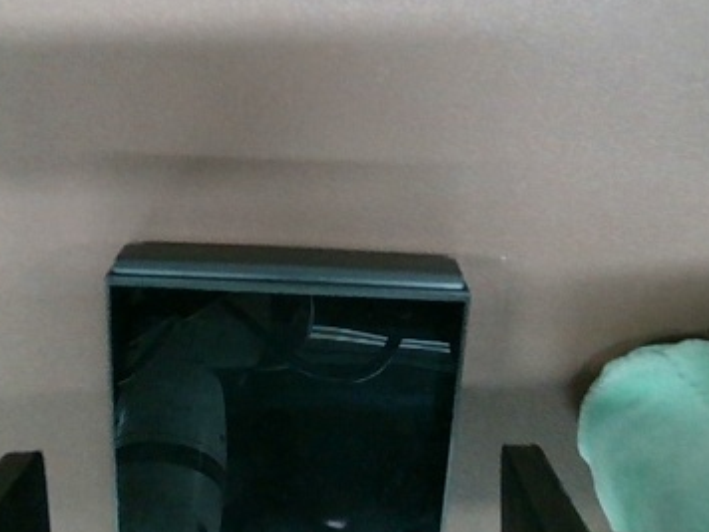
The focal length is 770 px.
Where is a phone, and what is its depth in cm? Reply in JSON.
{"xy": [287, 427], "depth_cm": 16.0}
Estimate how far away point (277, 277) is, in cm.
15.2
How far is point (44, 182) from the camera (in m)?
0.158
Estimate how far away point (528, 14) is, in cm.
14.9
